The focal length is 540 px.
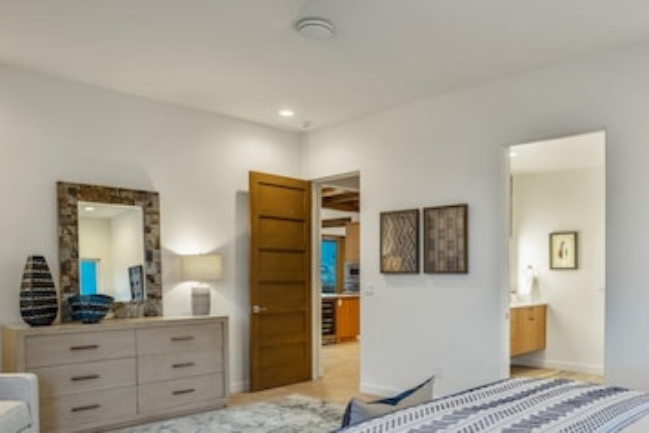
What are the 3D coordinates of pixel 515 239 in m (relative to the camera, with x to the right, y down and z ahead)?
(2.63, 0.32, 7.19)

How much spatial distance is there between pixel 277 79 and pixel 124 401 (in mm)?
2882

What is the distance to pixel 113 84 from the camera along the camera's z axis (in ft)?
16.4

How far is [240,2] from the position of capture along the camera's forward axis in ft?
11.2

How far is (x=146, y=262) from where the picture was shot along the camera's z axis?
16.8ft

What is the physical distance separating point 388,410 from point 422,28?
2.62 meters

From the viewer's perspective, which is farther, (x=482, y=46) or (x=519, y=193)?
(x=519, y=193)

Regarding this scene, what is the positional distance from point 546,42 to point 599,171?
322cm

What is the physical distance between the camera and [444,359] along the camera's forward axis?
15.5 ft

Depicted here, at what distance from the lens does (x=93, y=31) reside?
3922 mm

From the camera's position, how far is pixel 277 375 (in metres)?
5.71

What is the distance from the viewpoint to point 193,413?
4721mm

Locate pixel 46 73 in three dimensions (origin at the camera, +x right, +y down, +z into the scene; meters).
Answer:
(-2.21, -1.12, 4.79)

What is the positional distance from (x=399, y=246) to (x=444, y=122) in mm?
1231

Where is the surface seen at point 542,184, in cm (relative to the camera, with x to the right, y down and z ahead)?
(289, -41, 694)

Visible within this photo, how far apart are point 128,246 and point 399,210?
8.20ft

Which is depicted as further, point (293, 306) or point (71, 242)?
point (293, 306)

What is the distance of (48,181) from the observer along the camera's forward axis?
4749mm

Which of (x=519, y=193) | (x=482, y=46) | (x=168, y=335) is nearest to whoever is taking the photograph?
(x=482, y=46)

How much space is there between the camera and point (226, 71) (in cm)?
457

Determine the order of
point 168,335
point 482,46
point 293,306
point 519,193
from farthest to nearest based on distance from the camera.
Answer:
point 519,193, point 293,306, point 168,335, point 482,46

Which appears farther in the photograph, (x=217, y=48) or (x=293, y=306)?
(x=293, y=306)

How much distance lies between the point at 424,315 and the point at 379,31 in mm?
2542
